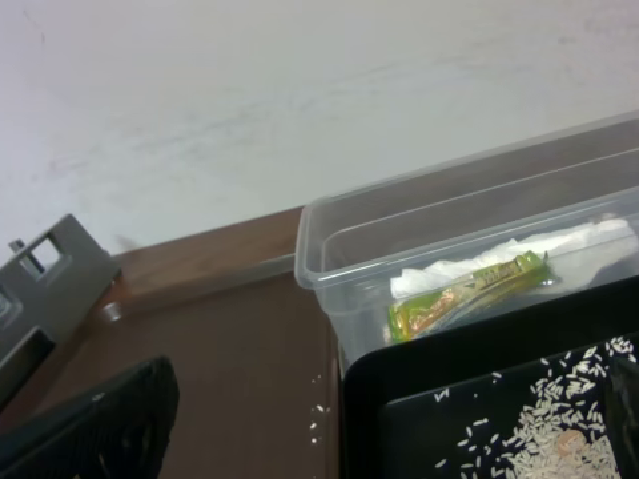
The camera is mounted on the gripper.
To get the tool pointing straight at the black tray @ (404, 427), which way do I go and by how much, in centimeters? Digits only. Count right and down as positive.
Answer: [1.2, 15.5]
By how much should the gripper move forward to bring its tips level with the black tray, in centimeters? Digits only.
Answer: 13.0
